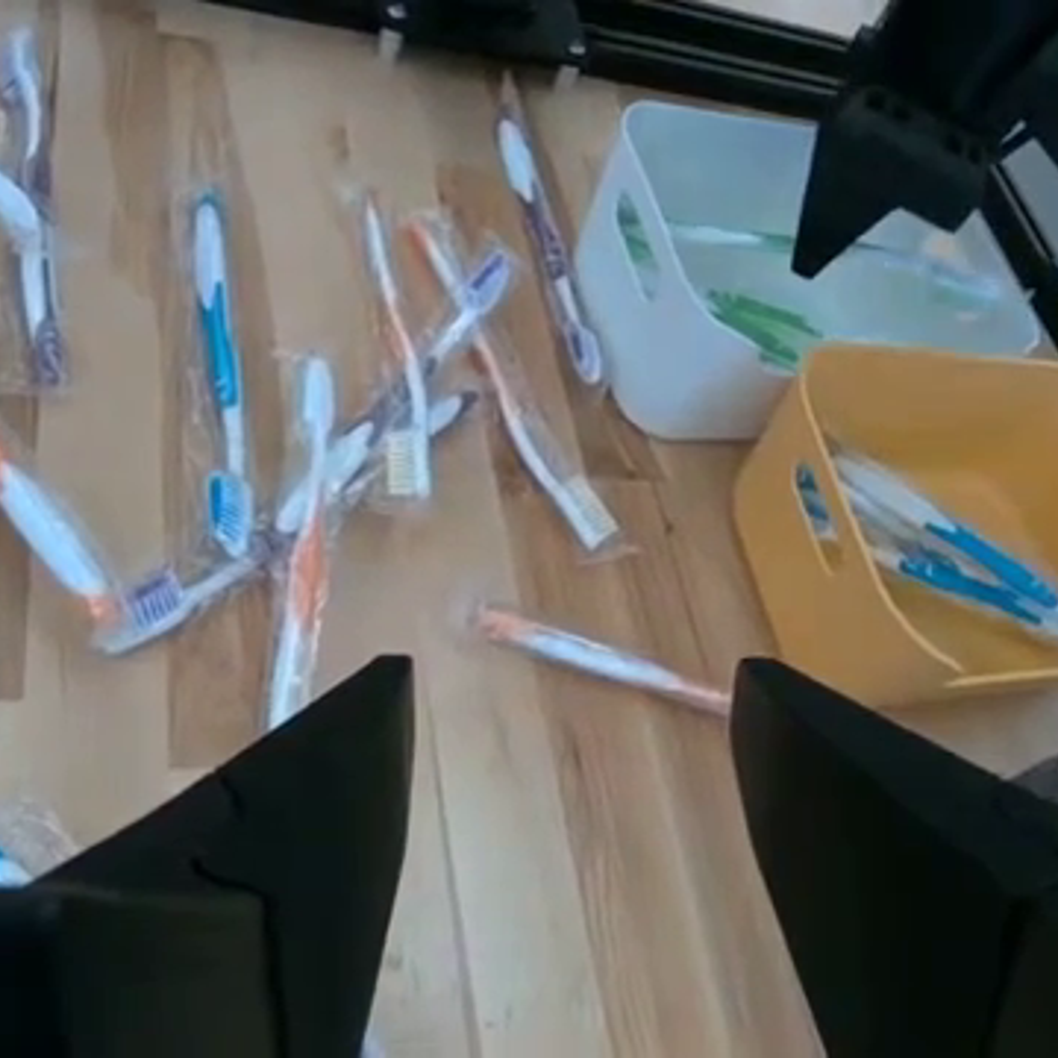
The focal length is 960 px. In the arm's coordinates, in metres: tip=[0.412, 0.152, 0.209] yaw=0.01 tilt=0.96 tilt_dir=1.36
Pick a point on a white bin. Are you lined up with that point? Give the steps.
White bin: pixel (703, 171)
Going straight down, the gripper lands at: (299, 969)
Gap right in the image ≈ 0.153 m
Gap up in the image ≈ 0.366 m
Image right, in the arm's axes = (cos(yaw), sin(yaw)) = (cos(0.01), sin(0.01)) = (1.000, 0.010)
Image up, in the arm's axes = (-sin(yaw), cos(yaw)) = (-0.010, 1.000)
Move = gap right · image right + gap up · image up = 0.153 · (1.000, 0.010) + 0.366 · (-0.010, 1.000) = (0.149, 0.368) m
Goal = tip + move = (0.412, 0.152) + (0.149, 0.368) = (0.561, 0.520) m
Distance to move = √(0.149² + 0.368²) = 0.397 m
Lined up (within 0.02 m)? 0.397 ≥ 0.02, so no
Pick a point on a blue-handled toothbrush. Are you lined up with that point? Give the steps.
Blue-handled toothbrush: pixel (227, 486)
Going straight down, the gripper lands at: (299, 969)
Gap right in the image ≈ -0.045 m
Gap up in the image ≈ 0.154 m
Image right, in the arm's axes = (cos(yaw), sin(yaw)) = (cos(0.01), sin(0.01)) = (1.000, 0.010)
Image up, in the arm's axes = (-sin(yaw), cos(yaw)) = (-0.010, 1.000)
Move = gap right · image right + gap up · image up = -0.045 · (1.000, 0.010) + 0.154 · (-0.010, 1.000) = (-0.047, 0.154) m
Goal = tip + move = (0.412, 0.152) + (-0.047, 0.154) = (0.365, 0.306) m
Distance to move = √((-0.047)² + 0.154²) = 0.161 m
Lined up (within 0.02 m)? 0.161 ≥ 0.02, so no
